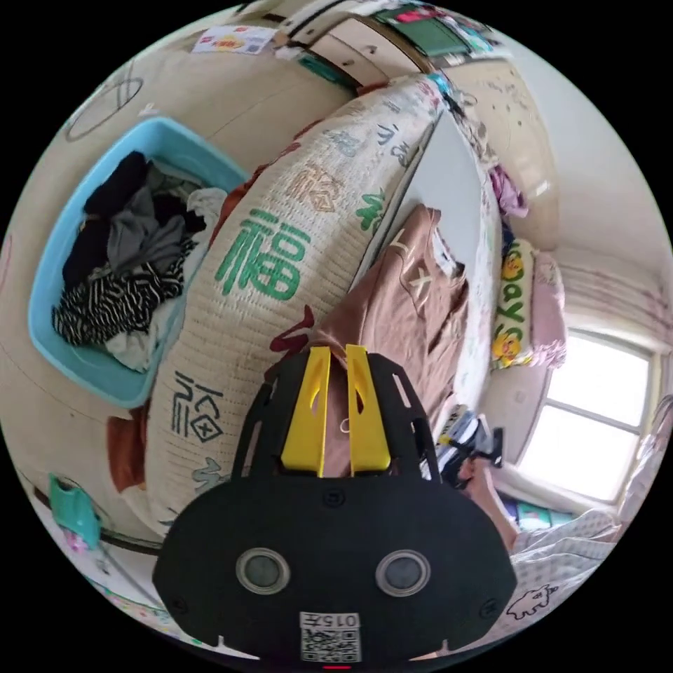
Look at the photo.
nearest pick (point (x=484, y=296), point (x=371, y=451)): point (x=371, y=451)
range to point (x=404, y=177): 29.3 cm
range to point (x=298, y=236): 20.7 cm
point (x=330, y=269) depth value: 24.2 cm
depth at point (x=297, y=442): 6.7 cm
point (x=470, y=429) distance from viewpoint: 75.7 cm
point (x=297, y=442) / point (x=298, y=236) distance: 21.6 cm
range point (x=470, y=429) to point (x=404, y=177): 100.0 cm
